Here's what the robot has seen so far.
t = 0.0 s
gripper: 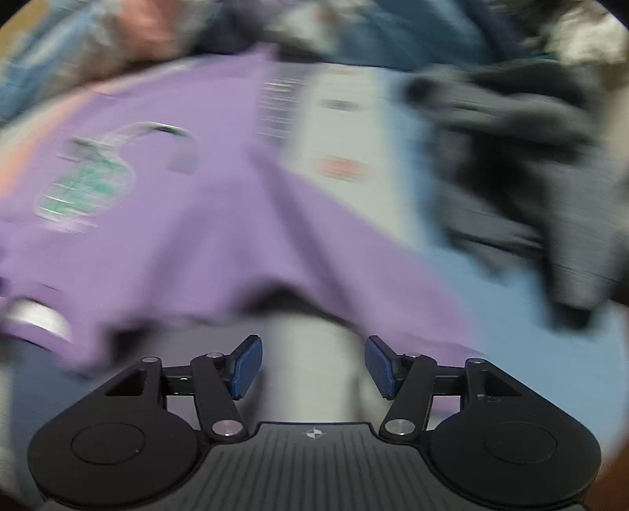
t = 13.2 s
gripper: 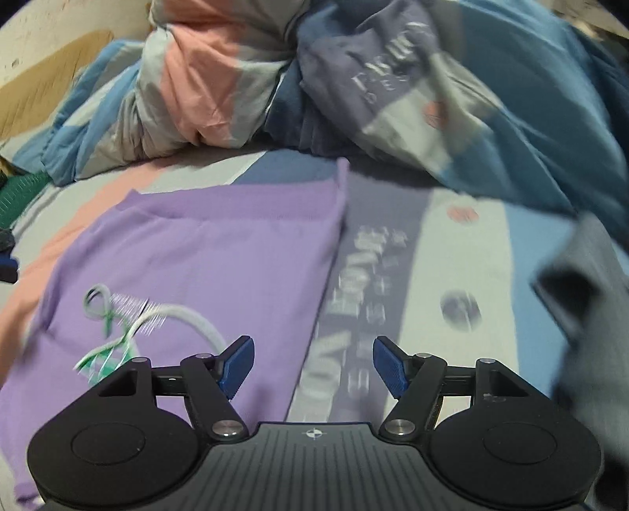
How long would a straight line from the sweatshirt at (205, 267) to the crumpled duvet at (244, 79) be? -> 31.4cm.
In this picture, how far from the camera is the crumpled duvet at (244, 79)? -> 38.0cm.
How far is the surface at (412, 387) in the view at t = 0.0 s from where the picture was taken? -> 7.2cm.
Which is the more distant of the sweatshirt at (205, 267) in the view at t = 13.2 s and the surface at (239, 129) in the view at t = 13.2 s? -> The surface at (239, 129) in the view at t = 13.2 s.
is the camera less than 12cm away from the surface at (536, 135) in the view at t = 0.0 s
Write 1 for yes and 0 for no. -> 0
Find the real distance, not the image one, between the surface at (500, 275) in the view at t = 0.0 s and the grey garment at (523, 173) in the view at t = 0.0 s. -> 11.1cm.
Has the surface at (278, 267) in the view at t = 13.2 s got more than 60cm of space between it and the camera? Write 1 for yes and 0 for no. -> 0
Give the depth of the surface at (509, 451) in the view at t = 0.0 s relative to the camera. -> 4.1cm.
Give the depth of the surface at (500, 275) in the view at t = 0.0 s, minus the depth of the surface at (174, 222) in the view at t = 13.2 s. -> -12.0cm.
